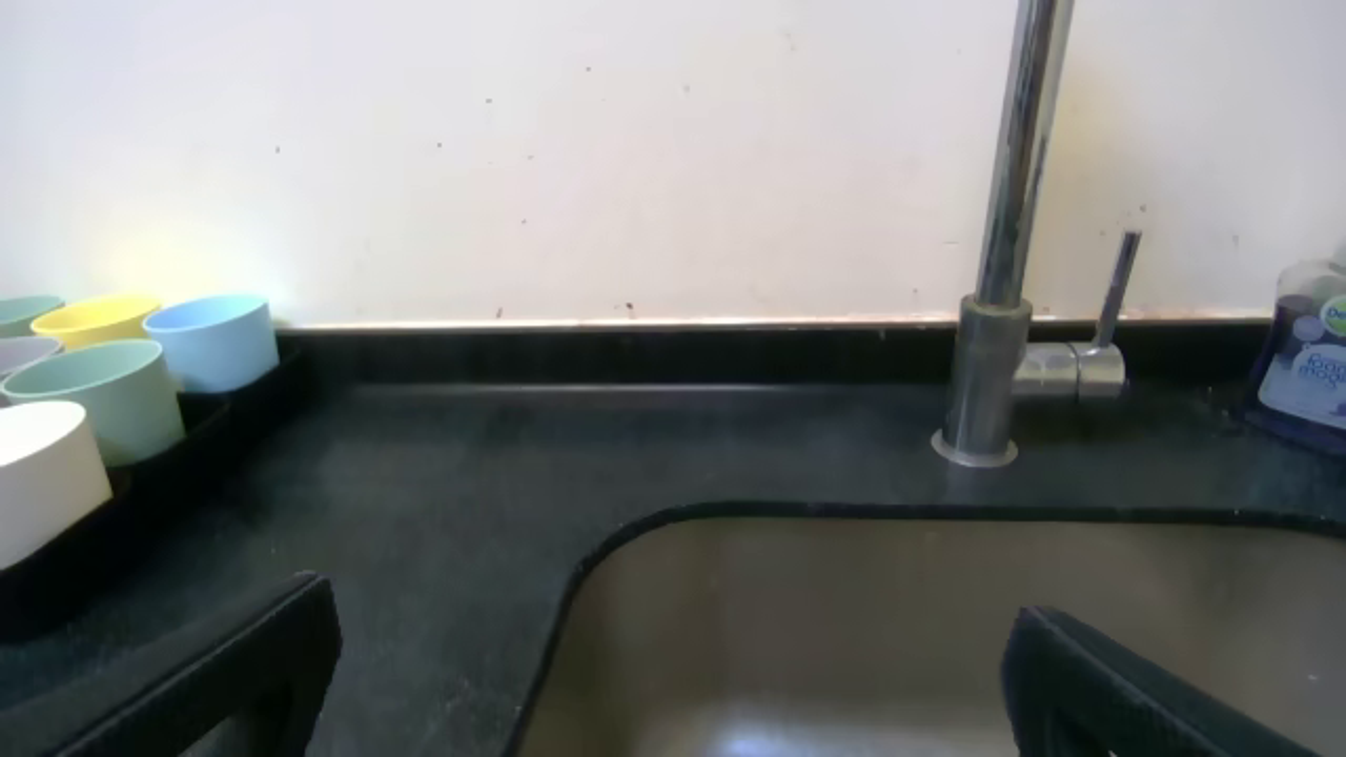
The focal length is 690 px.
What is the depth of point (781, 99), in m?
0.433
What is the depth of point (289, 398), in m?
0.500
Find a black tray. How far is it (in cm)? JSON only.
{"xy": [165, 484], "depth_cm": 38.4}
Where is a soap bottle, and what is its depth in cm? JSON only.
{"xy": [1296, 385], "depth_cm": 39.9}
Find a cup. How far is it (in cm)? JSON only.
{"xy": [213, 333], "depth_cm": 45.1}
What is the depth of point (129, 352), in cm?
42.4
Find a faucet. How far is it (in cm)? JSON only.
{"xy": [1006, 369], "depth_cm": 38.0}
